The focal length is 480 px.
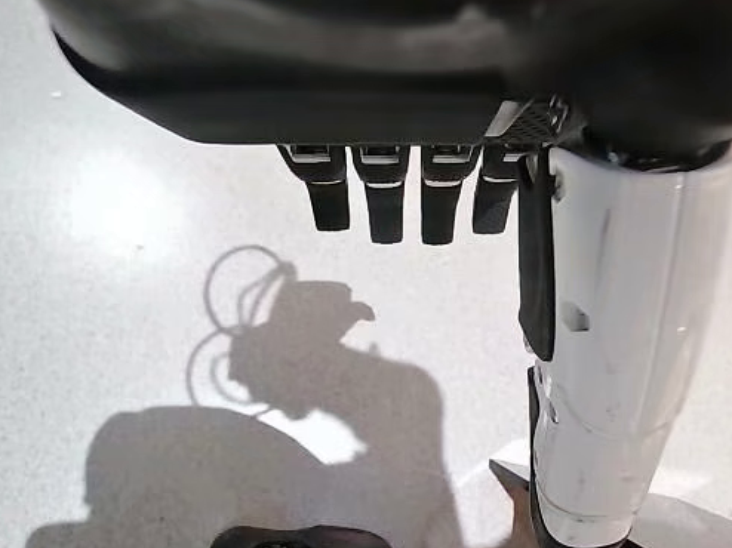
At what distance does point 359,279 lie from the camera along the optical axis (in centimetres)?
59.6

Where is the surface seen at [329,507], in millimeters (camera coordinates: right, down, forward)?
(-37, 247, 516)

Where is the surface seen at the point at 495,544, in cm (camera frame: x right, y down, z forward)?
(14.6, 30.5, 53.0)

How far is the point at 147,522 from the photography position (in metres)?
0.491

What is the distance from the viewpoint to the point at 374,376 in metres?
0.563

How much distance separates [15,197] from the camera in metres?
0.563

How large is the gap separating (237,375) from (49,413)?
176 mm

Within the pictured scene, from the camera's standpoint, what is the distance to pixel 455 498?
53.8 cm

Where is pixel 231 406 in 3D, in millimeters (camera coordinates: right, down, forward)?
(-141, 141, 530)

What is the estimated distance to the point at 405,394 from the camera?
564 mm

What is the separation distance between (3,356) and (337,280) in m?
0.339

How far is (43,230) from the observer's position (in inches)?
21.92

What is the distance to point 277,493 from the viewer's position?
512 millimetres

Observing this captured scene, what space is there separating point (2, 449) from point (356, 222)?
0.423 m

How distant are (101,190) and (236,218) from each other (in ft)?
0.481

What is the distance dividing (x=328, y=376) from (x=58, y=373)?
26.7 cm

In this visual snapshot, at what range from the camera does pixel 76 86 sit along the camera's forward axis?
60.9cm

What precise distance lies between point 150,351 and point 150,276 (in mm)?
83
